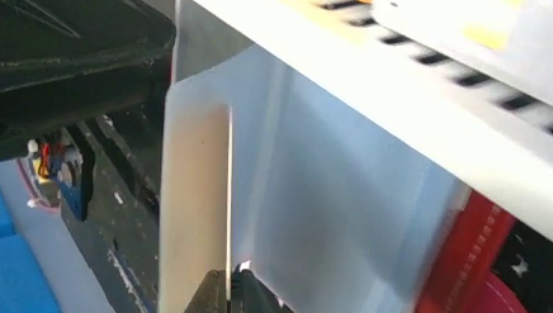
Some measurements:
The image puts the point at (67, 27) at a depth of 0.19 meters.
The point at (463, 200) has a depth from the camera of 0.14 meters.
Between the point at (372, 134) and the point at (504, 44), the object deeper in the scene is the point at (372, 134).
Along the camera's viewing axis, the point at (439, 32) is 0.11 meters out.
